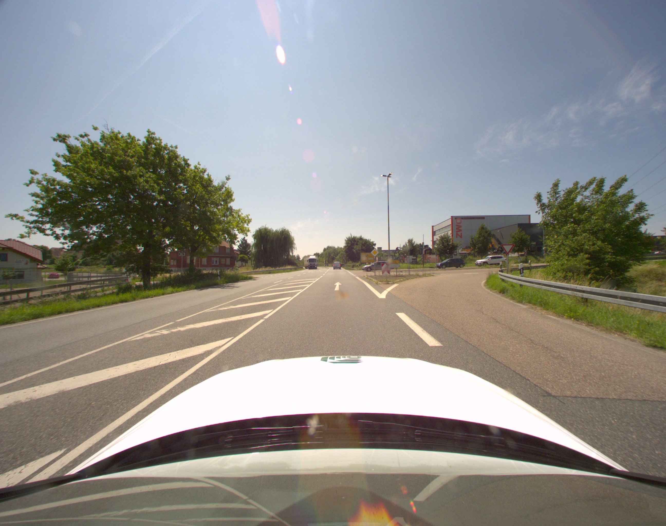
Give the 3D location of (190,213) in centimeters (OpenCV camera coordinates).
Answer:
(-1308, -423, 2209)

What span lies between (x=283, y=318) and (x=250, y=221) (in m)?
24.8

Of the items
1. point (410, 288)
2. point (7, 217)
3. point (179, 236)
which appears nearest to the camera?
point (410, 288)

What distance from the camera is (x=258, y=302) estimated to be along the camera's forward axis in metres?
10.4

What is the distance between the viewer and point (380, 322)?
20.7 ft

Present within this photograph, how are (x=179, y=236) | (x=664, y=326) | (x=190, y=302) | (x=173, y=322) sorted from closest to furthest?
(x=664, y=326) < (x=173, y=322) < (x=190, y=302) < (x=179, y=236)

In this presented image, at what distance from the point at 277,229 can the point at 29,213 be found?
61811mm

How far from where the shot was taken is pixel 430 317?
6.79 metres

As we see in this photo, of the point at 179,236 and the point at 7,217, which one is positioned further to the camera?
the point at 179,236

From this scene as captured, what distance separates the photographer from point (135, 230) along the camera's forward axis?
17438 millimetres

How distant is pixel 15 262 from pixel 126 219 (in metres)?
40.5

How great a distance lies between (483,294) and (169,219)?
66.1 ft

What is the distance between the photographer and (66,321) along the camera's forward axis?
293 inches

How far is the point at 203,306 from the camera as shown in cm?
984

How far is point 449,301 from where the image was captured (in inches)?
363

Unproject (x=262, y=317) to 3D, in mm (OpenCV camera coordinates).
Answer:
(-2199, 1621, 7287)

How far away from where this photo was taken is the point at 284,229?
78.4 meters

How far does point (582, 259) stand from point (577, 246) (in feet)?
6.28

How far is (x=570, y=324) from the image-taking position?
582 centimetres

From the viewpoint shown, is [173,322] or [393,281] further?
[393,281]

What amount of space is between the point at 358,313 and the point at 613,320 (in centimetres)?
562

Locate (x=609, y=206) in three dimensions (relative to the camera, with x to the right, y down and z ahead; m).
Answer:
(18.41, -3.71, 16.90)

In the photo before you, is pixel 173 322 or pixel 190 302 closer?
pixel 173 322
